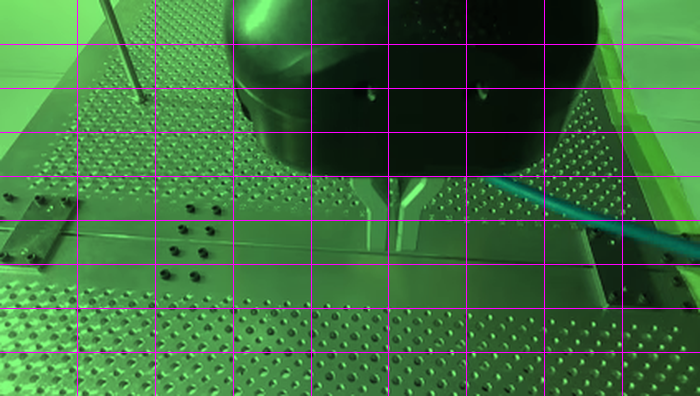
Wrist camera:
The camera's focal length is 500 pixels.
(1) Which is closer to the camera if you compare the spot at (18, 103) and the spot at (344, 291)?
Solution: In the depth comparison of the spot at (18, 103) and the spot at (344, 291), the closer one is the spot at (344, 291).
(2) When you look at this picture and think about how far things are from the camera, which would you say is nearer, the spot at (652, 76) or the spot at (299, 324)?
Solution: Looking at the spot at (652, 76) and the spot at (299, 324), what sits nearer the lens is the spot at (299, 324).
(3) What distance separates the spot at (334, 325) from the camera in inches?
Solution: The depth of the spot at (334, 325) is 19.1in.
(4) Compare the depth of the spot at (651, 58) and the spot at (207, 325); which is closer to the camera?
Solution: Of the spot at (651, 58) and the spot at (207, 325), the camera is closer to the spot at (207, 325).
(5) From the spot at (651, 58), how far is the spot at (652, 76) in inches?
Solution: A string stretched from the spot at (651, 58) to the spot at (652, 76) would measure 2.2in.
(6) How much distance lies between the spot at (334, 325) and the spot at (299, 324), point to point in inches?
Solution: The vector from the spot at (334, 325) to the spot at (299, 324) has a length of 1.3in.
